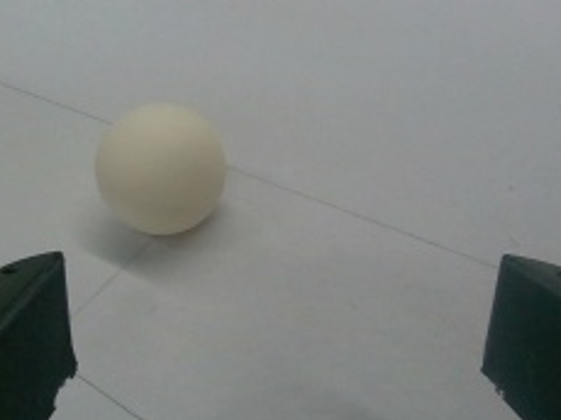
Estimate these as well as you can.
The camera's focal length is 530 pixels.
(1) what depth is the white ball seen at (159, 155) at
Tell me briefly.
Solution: The white ball seen at (159, 155) is at a depth of 148 mm.
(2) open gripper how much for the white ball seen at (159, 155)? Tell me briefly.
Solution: In reality, the white ball seen at (159, 155) is 38 mm wide.
